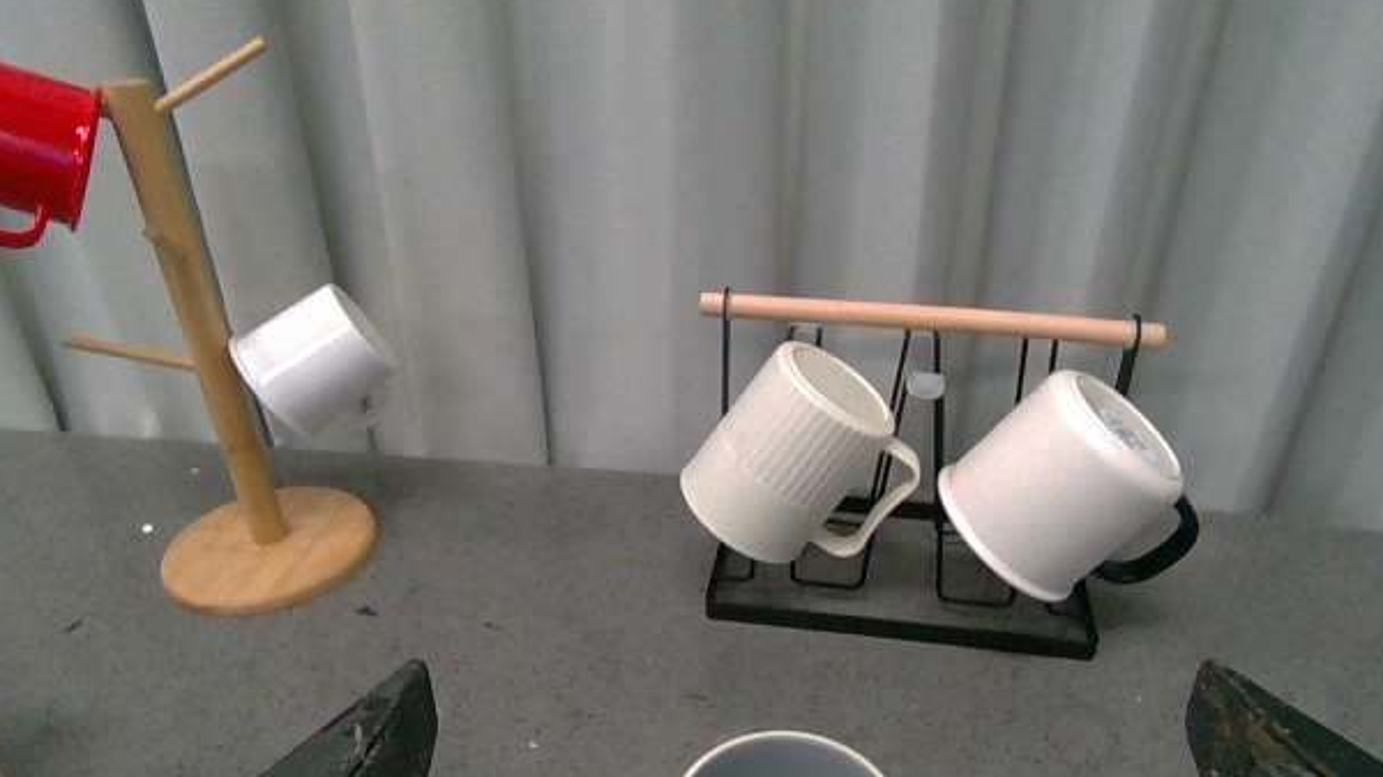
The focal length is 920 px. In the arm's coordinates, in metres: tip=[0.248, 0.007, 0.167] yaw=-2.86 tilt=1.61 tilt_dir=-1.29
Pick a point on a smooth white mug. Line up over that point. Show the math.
Smooth white mug: pixel (1061, 485)
Spot straight below the gripper: below the picture
Offset right in the picture ≈ 0.152 m
Offset up in the picture ≈ 0.311 m
Picture right, in the arm's axes = (cos(yaw), sin(yaw)) = (cos(-2.86), sin(-2.86)) = (-0.961, -0.278)
Picture up, in the arm's axes = (-sin(yaw), cos(yaw)) = (0.278, -0.961)
Move = offset right × picture right + offset up × picture up = 0.152 × (-0.961, -0.278) + 0.311 × (0.278, -0.961) = (-0.060, -0.341) m
New position = tip + move = (0.248, 0.007) + (-0.060, -0.341) = (0.188, -0.334) m
Distance to move = √((-0.060)² + (-0.341)²) = 0.346 m
Lined up already (within 0.02 m)? 0.346 ≥ 0.02, so no
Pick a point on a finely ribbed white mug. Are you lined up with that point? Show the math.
Finely ribbed white mug: pixel (787, 453)
Spot straight below the gripper: below the picture
Offset right in the picture ≈ 0.023 m
Offset up in the picture ≈ 0.343 m
Picture right, in the arm's axes = (cos(yaw), sin(yaw)) = (cos(-2.86), sin(-2.86)) = (-0.961, -0.278)
Picture up, in the arm's axes = (-sin(yaw), cos(yaw)) = (0.278, -0.961)
Move = offset right × picture right + offset up × picture up = 0.023 × (-0.961, -0.278) + 0.343 × (0.278, -0.961) = (0.073, -0.336) m
New position = tip + move = (0.248, 0.007) + (0.073, -0.336) = (0.321, -0.329) m
Distance to move = √(0.073² + (-0.336)²) = 0.344 m
Lined up (within 0.02 m)? 0.344 ≥ 0.02, so no
